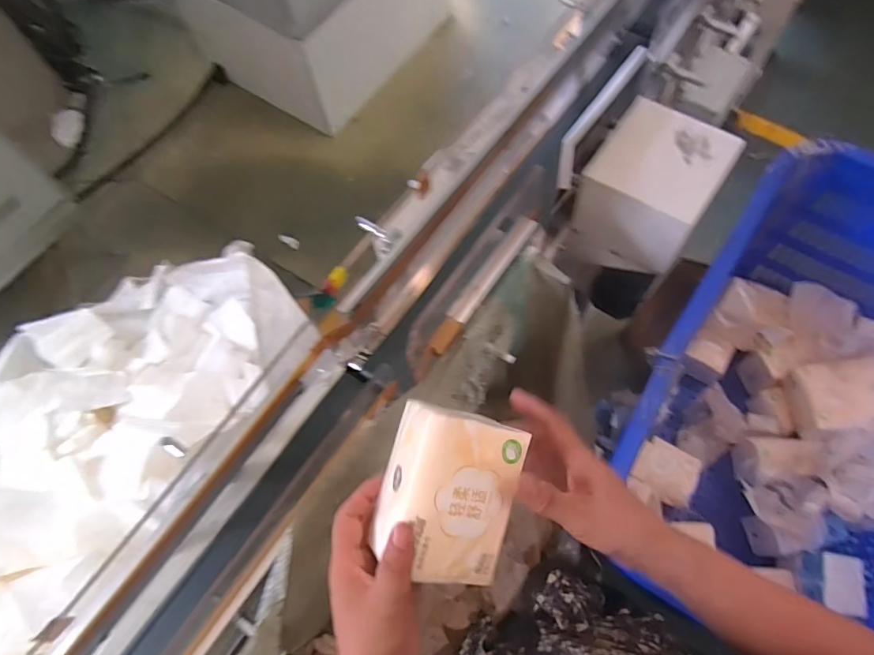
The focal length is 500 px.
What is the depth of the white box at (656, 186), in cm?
71.0
